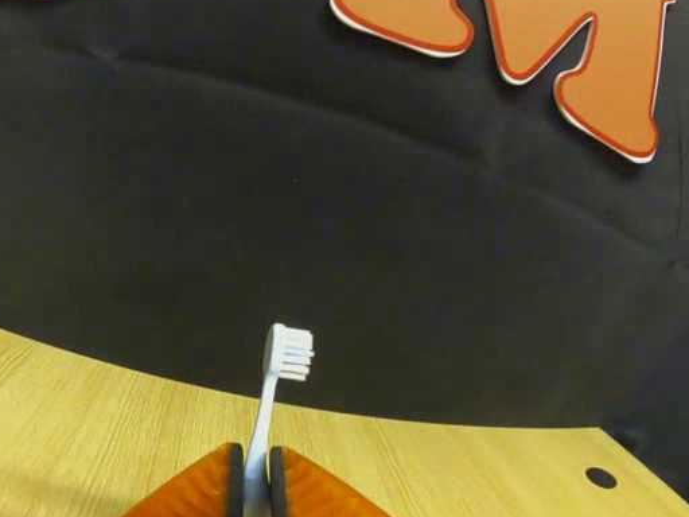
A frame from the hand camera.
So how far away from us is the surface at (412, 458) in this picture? 40.2 cm
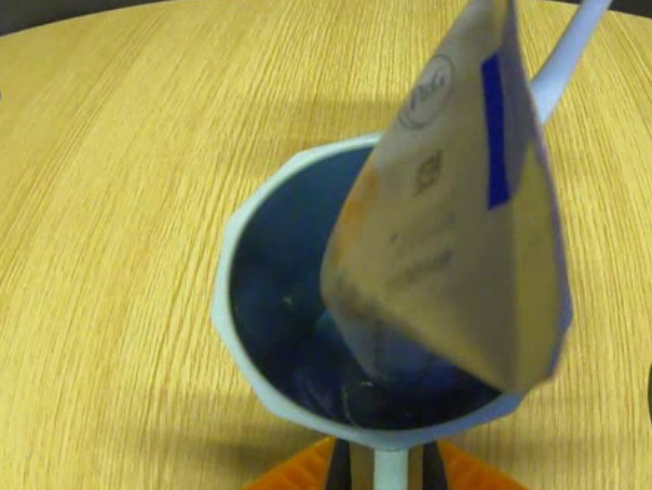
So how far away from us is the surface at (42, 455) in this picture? 19.1 cm
